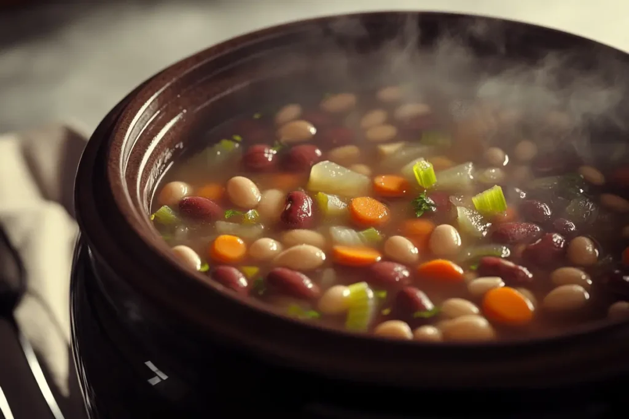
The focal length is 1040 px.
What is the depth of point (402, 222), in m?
0.33
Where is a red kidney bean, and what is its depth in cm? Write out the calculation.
Pixel: (503, 270)
Edges: (478, 264), (532, 278)
Apparent size = √((532 − 478)² + (278 − 264)²) = 56 px
Physical size ≈ 1.6 cm
Distance from the camera = focal length × physical size ÷ apparent size = 1040 × 1.6 ÷ 56 = 29.7 cm
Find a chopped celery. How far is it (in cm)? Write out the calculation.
Pixel: (338, 180)
Edges: (310, 175), (370, 188)
Apparent size = √((370 − 310)² + (188 − 175)²) = 61 px
Physical size ≈ 2.0 cm
Distance from the camera = focal length × physical size ÷ apparent size = 1040 × 2.0 ÷ 61 = 34.1 cm
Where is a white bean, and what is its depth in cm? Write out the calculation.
Pixel: (467, 329)
Edges: (440, 328), (495, 332)
Apparent size = √((495 − 440)² + (332 − 328)²) = 55 px
Physical size ≈ 1.5 cm
Distance from the camera = focal length × physical size ÷ apparent size = 1040 × 1.5 ÷ 55 = 28.4 cm
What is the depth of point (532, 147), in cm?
36.0
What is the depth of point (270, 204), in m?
0.34
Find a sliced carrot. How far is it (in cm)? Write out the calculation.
Pixel: (507, 307)
Edges: (482, 299), (532, 315)
Apparent size = √((532 − 482)² + (315 − 299)²) = 52 px
Physical size ≈ 1.5 cm
Distance from the camera = focal length × physical size ÷ apparent size = 1040 × 1.5 ÷ 52 = 30.0 cm
